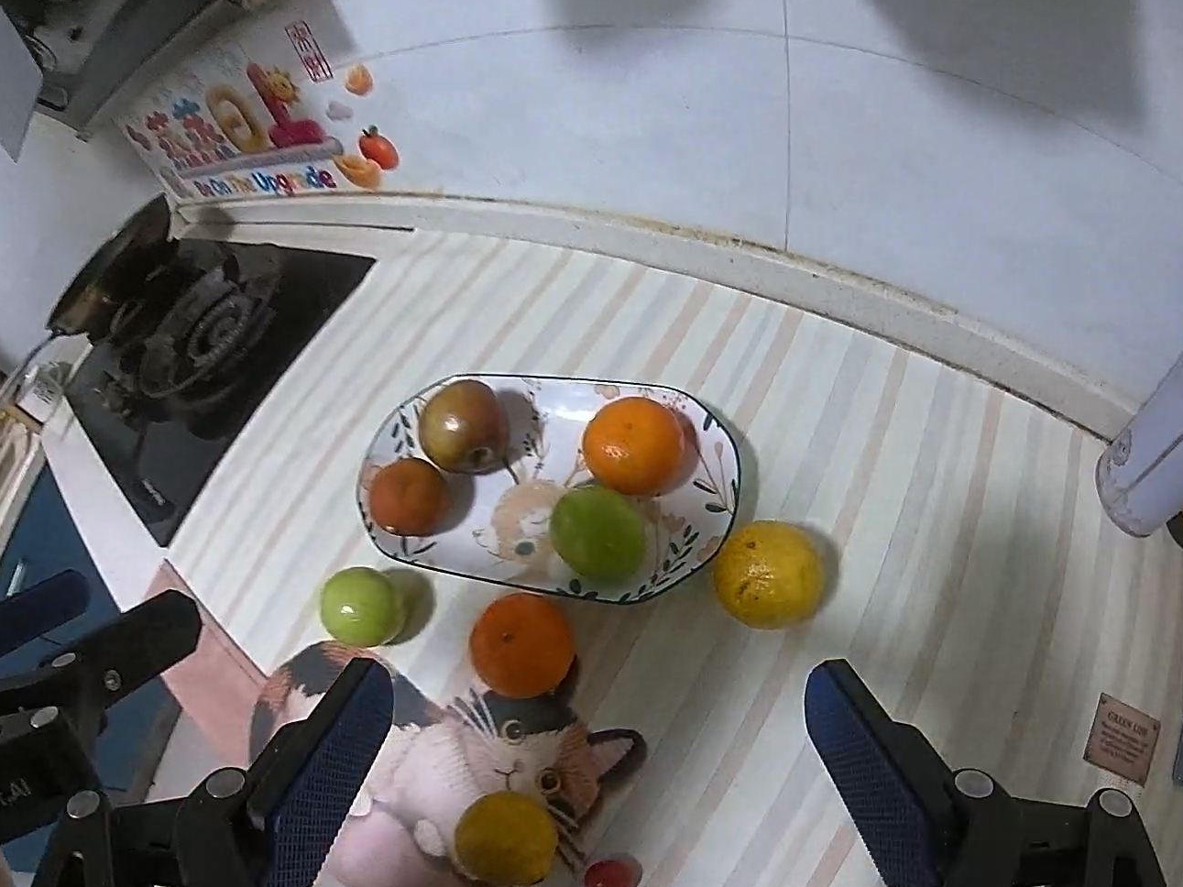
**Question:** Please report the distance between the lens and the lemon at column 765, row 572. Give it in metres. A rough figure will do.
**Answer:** 0.29 m

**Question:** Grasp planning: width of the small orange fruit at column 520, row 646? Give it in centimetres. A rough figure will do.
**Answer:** 6 cm

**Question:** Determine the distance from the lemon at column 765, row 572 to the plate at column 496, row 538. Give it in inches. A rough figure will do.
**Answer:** 7 in

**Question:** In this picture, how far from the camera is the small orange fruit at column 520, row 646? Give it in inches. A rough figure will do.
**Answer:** 12 in

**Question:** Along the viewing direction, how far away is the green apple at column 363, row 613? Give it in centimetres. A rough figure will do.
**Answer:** 34 cm

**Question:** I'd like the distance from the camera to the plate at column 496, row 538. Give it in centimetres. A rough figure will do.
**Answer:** 39 cm

